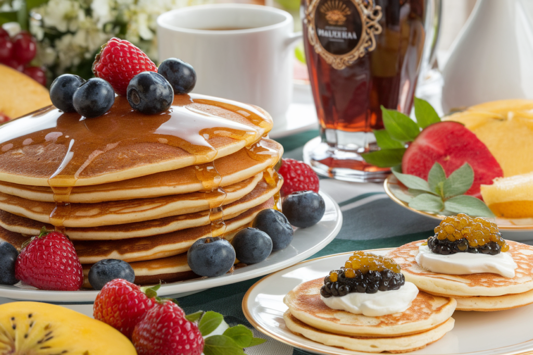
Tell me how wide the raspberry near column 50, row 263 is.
0.9 in
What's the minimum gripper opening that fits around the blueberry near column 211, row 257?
0.7 in
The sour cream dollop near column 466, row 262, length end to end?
1.5 in
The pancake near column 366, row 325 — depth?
12.1 in
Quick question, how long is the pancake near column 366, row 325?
2.2 in
